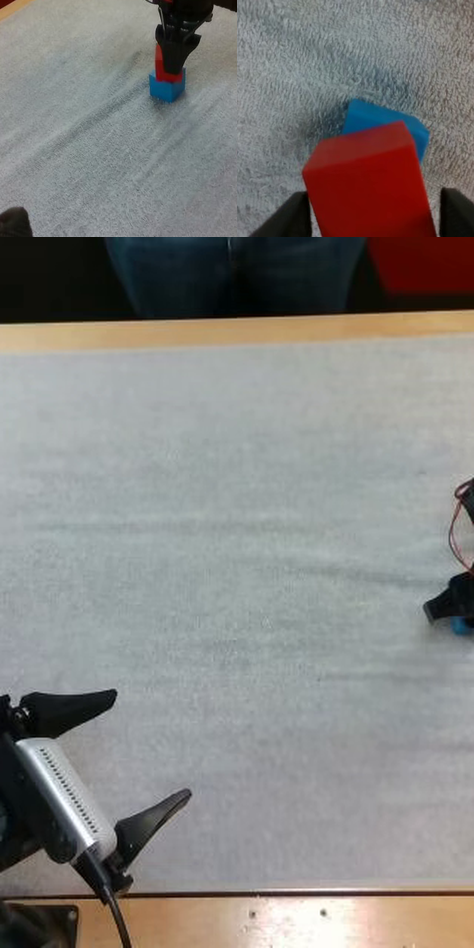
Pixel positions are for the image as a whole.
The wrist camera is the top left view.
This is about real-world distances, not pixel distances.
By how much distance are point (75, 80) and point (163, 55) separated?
18.2cm

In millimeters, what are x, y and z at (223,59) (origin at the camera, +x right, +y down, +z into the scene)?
(170, -96, 603)

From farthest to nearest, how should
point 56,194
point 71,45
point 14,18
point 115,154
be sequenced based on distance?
1. point 14,18
2. point 71,45
3. point 115,154
4. point 56,194

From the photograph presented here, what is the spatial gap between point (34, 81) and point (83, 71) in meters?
0.078

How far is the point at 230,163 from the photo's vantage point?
459 millimetres

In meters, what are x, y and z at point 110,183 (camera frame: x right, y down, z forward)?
(-0.010, 0.080, 0.459)

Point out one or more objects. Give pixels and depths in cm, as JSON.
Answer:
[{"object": "red cube", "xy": [162, 64], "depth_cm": 50.5}]

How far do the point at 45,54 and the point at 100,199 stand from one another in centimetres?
31.4

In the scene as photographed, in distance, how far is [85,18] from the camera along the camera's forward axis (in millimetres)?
729

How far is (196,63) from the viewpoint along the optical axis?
605 millimetres

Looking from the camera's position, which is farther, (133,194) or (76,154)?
(76,154)

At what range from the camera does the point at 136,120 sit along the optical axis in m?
0.528

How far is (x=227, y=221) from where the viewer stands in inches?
15.92

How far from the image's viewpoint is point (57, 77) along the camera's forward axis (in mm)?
613

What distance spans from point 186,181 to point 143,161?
2.43 inches

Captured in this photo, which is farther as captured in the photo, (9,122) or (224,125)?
(9,122)

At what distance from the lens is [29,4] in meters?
0.783

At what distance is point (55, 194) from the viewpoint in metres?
0.457
